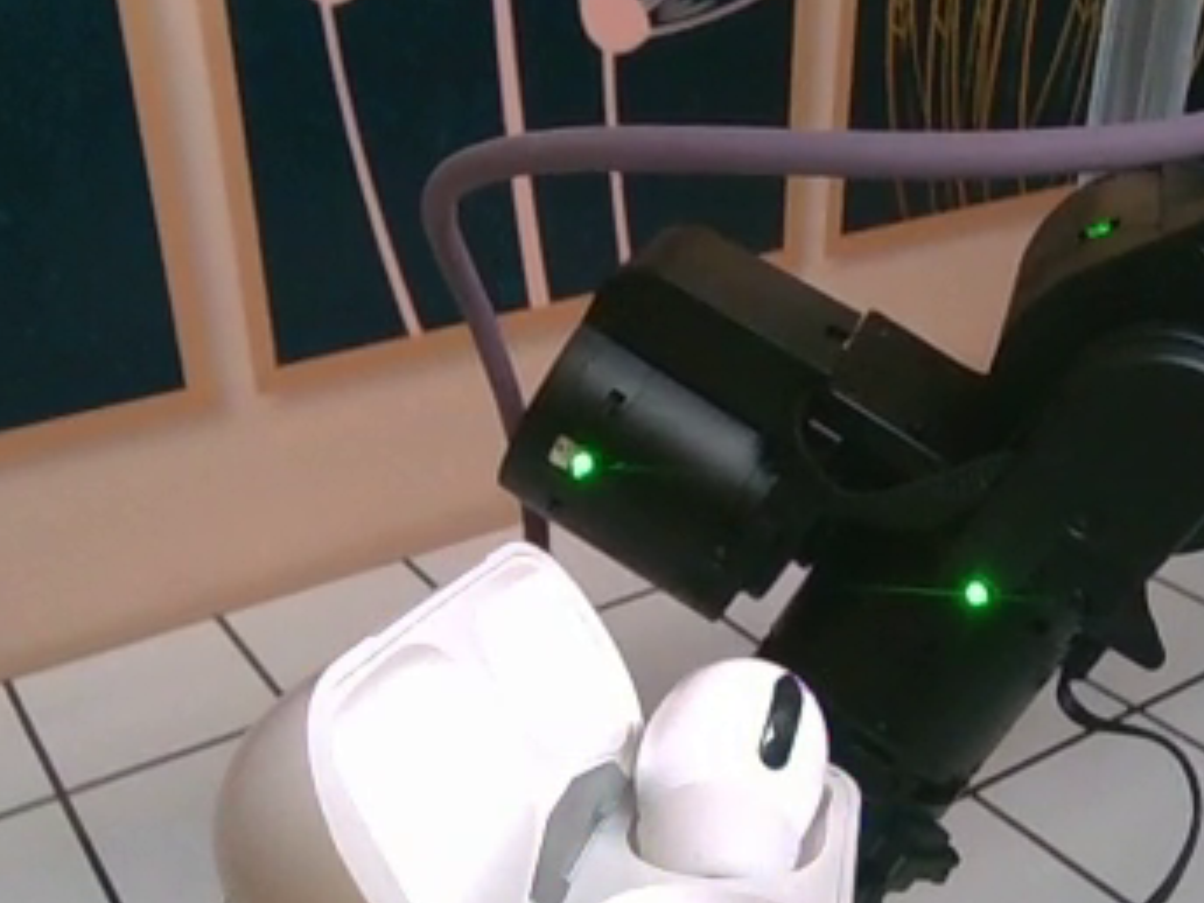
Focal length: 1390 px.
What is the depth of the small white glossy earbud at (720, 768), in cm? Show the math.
Actual size: about 1.6 cm
Endpoints: (635, 768), (831, 768)
Size in pixels = 831 - 635 = 196 px
Depth = focal length * actual size / size in pixels = 1390 * 1.6 / 196 = 11.3 cm
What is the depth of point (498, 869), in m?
0.088
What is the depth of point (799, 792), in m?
0.106
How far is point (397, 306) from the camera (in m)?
0.666
